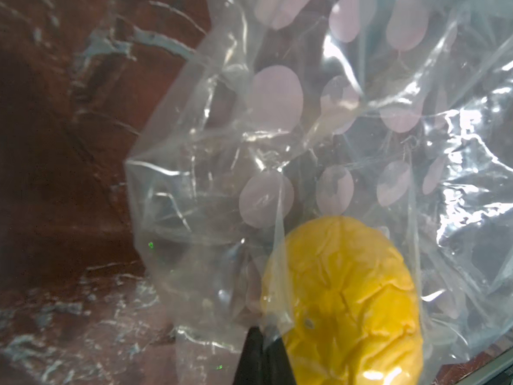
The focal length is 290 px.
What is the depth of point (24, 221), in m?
0.089
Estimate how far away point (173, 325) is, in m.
0.122
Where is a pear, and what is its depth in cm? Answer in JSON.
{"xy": [346, 319], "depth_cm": 10.0}
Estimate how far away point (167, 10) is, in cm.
9.6
